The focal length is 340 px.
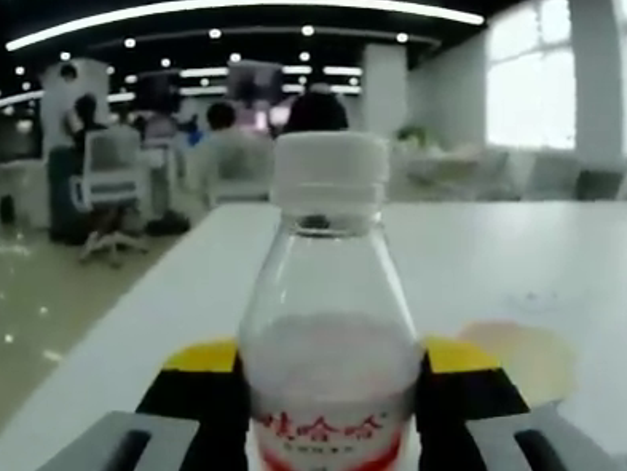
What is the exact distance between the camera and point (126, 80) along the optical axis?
4628mm

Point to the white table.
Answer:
[602,270]

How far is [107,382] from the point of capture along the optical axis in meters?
0.209

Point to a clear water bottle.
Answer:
(329,366)

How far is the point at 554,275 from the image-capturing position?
39.1 cm

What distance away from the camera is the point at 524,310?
31.5 centimetres

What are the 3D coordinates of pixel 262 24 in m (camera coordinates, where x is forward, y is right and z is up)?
(4.255, -0.791, 3.062)

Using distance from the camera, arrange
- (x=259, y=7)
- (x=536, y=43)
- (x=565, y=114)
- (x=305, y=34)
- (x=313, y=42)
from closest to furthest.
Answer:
(x=565, y=114), (x=536, y=43), (x=259, y=7), (x=305, y=34), (x=313, y=42)

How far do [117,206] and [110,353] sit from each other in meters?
2.411

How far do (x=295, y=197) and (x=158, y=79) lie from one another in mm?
3291

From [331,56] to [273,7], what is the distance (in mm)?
1394

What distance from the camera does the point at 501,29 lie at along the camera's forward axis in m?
3.262

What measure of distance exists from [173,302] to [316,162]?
322 mm

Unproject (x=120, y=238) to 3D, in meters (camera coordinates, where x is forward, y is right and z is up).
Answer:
(2.519, -1.617, -0.066)

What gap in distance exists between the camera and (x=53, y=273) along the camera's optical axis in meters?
2.268

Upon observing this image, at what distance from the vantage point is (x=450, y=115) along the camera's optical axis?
16.353 ft

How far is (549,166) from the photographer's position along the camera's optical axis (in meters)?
1.979

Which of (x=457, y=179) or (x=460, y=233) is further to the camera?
(x=457, y=179)

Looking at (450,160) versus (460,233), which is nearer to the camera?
(460,233)
